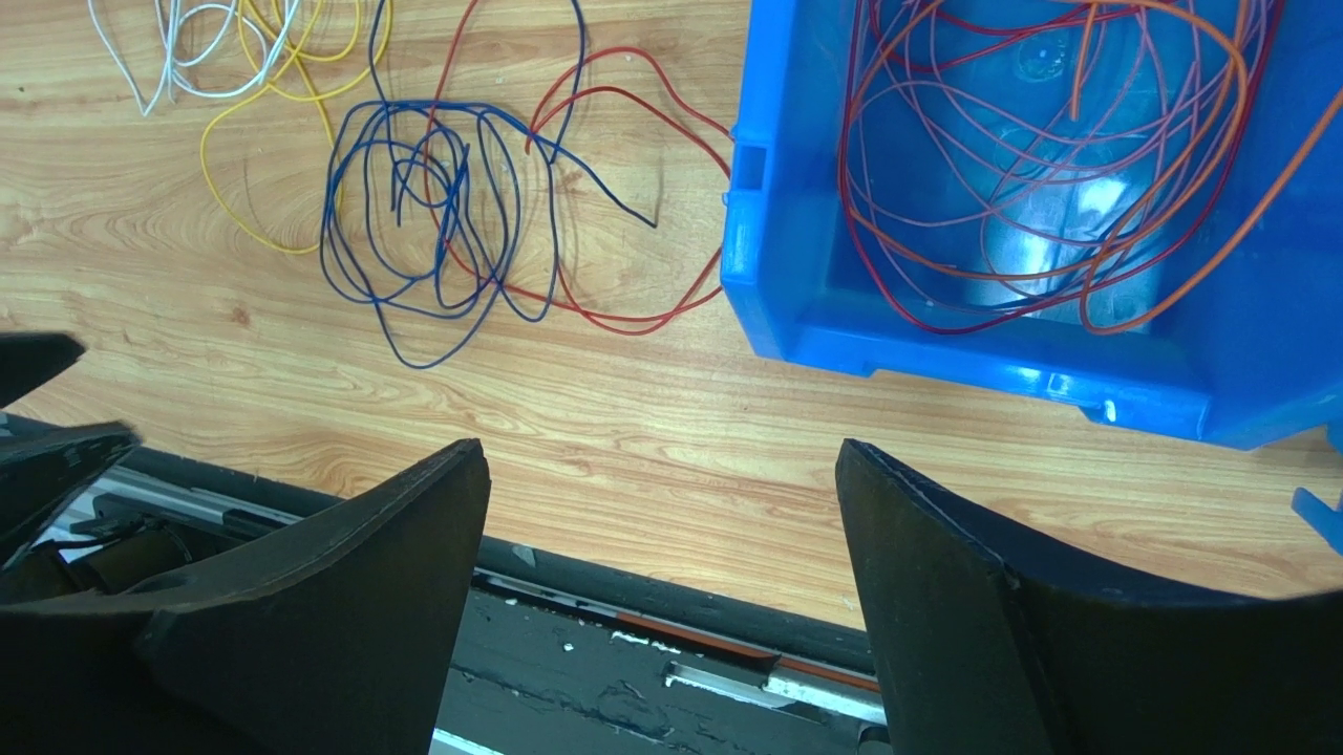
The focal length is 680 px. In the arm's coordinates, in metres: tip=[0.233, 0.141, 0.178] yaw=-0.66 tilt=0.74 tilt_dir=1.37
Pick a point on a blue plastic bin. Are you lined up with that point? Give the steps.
Blue plastic bin: pixel (1223, 379)
Going straight down, the gripper lands at: (770, 361)
Offset right in the picture ~ 0.133 m
Offset up in the picture ~ 0.003 m
Picture right, in the arm's axes = (cos(yaw), sin(yaw)) = (cos(-0.66), sin(-0.66)) = (0.790, -0.613)
Picture up, in the arm's axes = (-sin(yaw), cos(yaw)) = (0.613, 0.790)
Move = offset right * picture right + offset up * picture up = 0.133 * (0.790, -0.613) + 0.003 * (0.613, 0.790) = (0.107, -0.079) m
Target = tip + move = (0.233, 0.141) + (0.107, -0.079) = (0.340, 0.062) m
Distance to move = sqrt(0.107**2 + (-0.079)**2) = 0.133 m
Lined up (within 0.02 m)? 0.133 >= 0.02, so no
